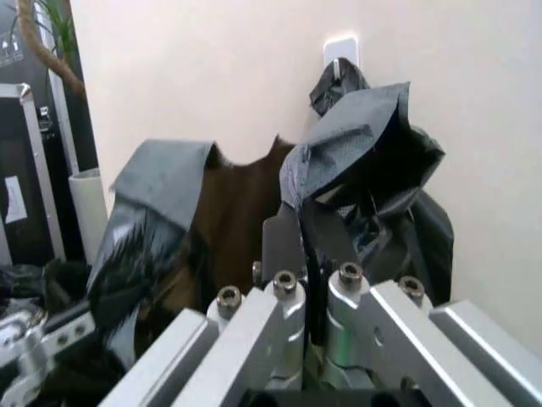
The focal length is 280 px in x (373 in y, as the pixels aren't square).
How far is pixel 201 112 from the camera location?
1.716 feet

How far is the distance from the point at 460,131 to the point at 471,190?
6.0 centimetres

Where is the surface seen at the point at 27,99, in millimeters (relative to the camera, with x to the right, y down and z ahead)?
(-829, -273, 942)

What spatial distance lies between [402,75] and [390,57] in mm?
24

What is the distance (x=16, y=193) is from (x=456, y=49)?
48.12 inches

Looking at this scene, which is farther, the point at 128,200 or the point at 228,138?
the point at 228,138

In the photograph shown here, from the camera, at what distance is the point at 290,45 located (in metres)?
0.43

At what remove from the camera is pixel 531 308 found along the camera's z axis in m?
0.35

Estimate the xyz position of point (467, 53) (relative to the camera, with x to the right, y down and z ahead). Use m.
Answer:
(0.247, -0.140, 0.336)

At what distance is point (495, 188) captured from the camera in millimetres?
346

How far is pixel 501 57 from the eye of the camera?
1.059 feet

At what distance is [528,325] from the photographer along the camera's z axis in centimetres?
35.6

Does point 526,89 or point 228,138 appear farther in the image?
point 228,138

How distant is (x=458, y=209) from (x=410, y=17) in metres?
0.20

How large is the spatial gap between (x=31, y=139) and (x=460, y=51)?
122.2cm

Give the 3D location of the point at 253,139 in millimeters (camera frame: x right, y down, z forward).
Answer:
(-25, -87, 486)

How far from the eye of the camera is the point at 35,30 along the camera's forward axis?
3.072 ft

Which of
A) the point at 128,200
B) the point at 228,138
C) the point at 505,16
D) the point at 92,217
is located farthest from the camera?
the point at 92,217

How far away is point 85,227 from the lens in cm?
101.9

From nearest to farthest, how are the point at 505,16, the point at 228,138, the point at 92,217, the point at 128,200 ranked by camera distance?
the point at 128,200
the point at 505,16
the point at 228,138
the point at 92,217

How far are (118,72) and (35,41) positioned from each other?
24.35 inches

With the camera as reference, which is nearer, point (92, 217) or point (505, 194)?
point (505, 194)

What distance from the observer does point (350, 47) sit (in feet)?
1.27
